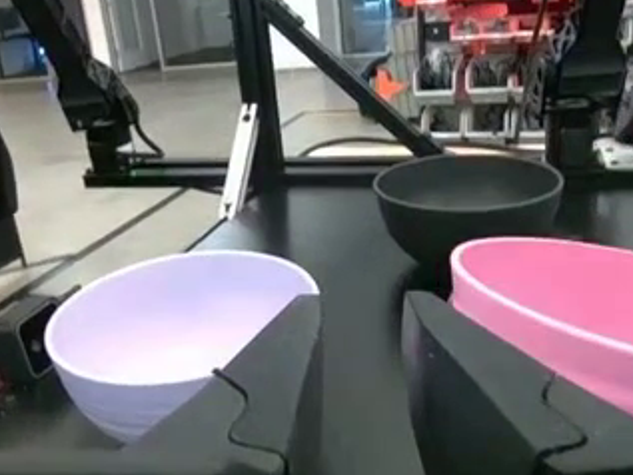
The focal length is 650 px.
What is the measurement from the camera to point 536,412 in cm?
6.6

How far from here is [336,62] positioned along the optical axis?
75.2cm

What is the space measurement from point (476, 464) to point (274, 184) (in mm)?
765

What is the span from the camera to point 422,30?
2.499 metres

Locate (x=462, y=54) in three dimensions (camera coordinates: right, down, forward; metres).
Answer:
(0.559, -0.705, 2.450)

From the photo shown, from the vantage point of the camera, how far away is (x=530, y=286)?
33.4 centimetres

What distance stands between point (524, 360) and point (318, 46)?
0.707 metres

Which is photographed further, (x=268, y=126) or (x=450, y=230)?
(x=268, y=126)

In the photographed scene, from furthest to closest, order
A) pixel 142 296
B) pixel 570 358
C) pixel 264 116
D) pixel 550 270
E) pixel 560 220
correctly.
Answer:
pixel 264 116 > pixel 560 220 > pixel 142 296 > pixel 550 270 > pixel 570 358

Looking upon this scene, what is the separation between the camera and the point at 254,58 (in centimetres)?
77.2

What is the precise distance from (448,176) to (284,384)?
0.569 m

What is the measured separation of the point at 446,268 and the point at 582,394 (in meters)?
0.454

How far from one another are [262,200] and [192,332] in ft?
1.208

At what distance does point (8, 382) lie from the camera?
1.464 feet

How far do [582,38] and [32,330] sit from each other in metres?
0.561

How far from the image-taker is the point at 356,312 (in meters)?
0.499

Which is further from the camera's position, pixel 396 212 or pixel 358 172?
pixel 358 172

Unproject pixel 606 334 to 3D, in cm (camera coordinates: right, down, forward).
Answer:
(14.3, 4.8, 32.3)

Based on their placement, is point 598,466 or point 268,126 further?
point 268,126

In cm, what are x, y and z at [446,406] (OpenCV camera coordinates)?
(1.6, 2.1, 8.3)

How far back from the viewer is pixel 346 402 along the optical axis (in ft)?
1.300

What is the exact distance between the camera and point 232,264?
17.00 inches

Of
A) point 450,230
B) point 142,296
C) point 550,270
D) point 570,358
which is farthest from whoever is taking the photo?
point 450,230
